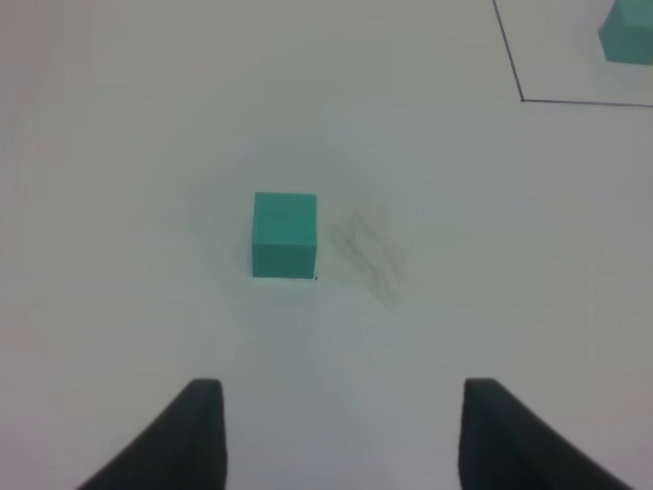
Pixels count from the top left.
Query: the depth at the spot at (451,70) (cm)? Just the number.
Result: 52.9
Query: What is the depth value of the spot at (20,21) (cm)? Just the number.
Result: 52.4
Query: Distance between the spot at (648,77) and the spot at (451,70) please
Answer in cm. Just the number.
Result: 17.5
